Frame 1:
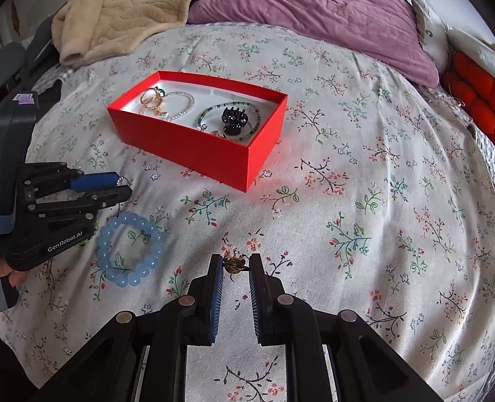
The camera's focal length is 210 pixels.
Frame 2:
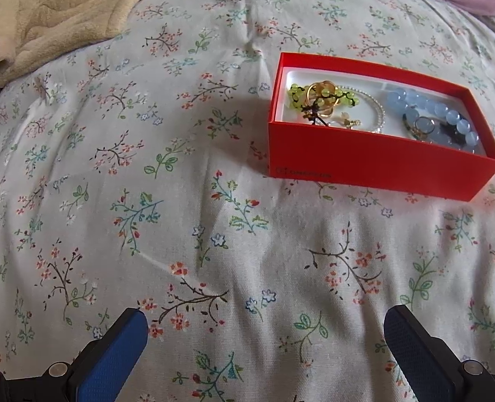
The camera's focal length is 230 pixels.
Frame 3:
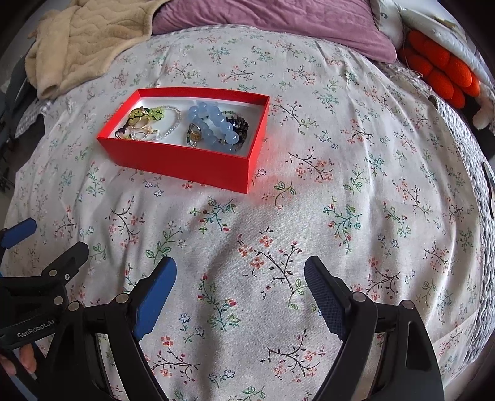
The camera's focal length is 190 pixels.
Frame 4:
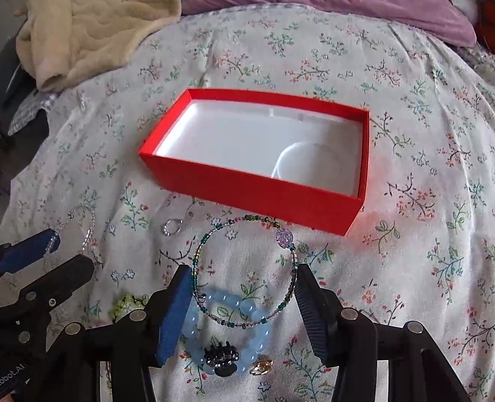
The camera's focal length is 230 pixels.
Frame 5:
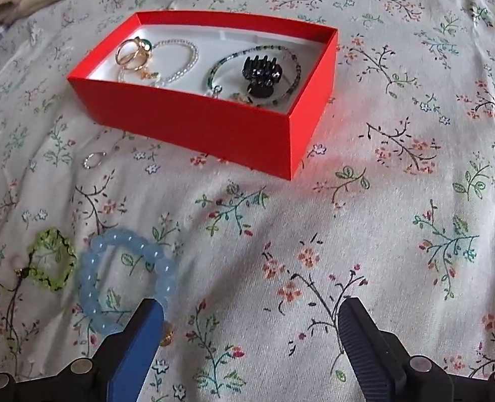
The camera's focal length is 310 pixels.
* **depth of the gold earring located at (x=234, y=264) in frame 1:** 0.124 metres
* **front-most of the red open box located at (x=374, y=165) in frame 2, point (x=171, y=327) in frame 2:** point (x=171, y=327) in frame 2
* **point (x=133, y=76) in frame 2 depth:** 0.301 metres
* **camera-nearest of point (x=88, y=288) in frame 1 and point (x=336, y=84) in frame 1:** point (x=88, y=288) in frame 1
